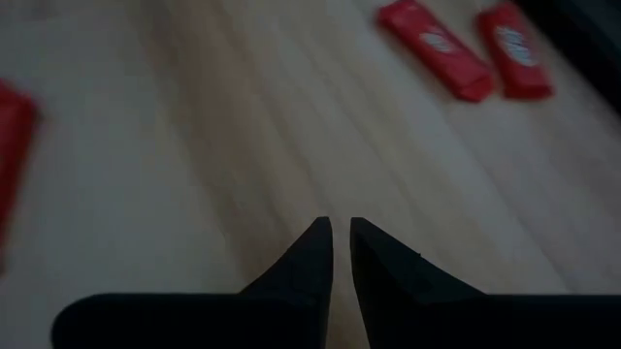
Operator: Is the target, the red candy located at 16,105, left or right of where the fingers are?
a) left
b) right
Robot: a
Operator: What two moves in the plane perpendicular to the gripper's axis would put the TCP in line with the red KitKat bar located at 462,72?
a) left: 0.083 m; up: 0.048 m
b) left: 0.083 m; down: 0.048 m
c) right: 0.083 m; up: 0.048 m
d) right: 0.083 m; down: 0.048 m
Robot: c
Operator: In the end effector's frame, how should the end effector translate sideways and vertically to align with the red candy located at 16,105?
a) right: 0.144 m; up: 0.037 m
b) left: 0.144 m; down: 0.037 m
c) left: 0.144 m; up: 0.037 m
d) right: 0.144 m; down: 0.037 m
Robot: c
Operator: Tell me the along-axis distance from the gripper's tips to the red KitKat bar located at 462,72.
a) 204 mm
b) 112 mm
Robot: b
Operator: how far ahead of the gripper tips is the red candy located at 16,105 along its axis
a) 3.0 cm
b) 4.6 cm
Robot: b
